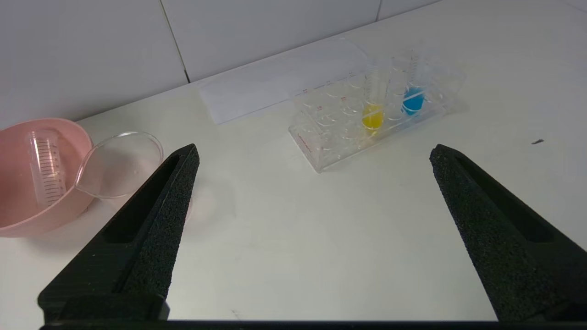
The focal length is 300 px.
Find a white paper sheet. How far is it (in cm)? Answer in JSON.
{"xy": [247, 88], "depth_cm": 49.2}
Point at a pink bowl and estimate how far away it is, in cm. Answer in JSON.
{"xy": [15, 166], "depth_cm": 37.2}
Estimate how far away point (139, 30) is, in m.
0.41
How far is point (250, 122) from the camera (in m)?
0.46
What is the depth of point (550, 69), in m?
0.53
